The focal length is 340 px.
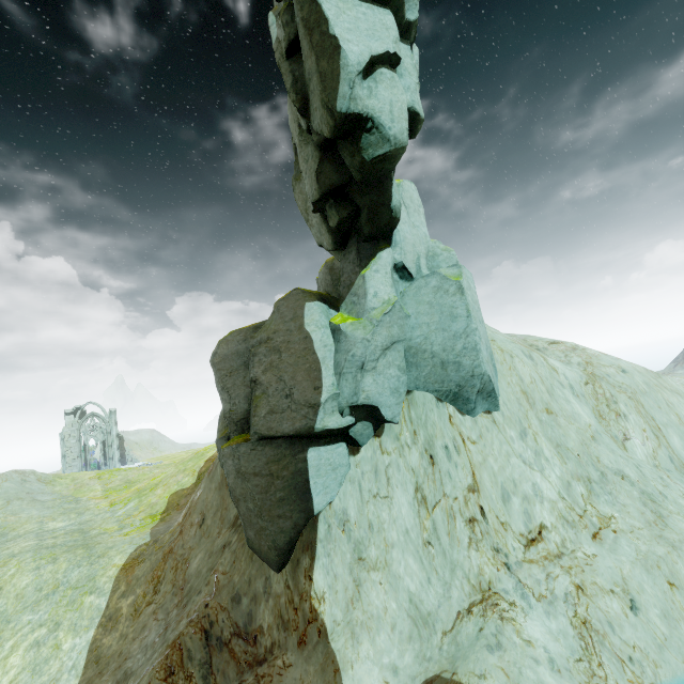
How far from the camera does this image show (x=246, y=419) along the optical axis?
595 inches

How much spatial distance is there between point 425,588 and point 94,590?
52.6 ft

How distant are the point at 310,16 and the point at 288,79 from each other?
2.22m

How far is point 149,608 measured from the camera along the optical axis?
15141 mm

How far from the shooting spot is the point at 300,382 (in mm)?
14172

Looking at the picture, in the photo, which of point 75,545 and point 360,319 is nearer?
point 360,319

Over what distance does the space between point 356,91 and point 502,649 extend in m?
17.5

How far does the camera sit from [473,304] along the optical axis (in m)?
14.5

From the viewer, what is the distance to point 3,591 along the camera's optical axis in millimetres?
17453

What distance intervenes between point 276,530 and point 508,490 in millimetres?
9069

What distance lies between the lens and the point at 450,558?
12.2 metres

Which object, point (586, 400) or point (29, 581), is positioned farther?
point (29, 581)

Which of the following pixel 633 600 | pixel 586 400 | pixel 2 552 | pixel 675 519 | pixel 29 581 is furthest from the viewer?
pixel 2 552

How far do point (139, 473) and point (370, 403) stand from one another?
31466mm

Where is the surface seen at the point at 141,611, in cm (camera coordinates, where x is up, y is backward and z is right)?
(-1198, -1519, -890)

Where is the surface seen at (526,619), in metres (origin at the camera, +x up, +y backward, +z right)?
(-8.49, -10.47, 5.64)

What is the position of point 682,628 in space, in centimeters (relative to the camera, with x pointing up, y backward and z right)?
(-846, -1009, 1004)

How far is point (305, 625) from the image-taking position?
12531mm

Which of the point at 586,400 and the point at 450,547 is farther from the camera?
the point at 586,400

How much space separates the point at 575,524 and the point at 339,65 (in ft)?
57.6

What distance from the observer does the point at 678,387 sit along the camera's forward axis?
56.2 ft

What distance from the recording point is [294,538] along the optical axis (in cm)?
1361

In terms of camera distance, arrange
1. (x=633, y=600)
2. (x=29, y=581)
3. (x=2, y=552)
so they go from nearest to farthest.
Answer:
(x=633, y=600) → (x=29, y=581) → (x=2, y=552)
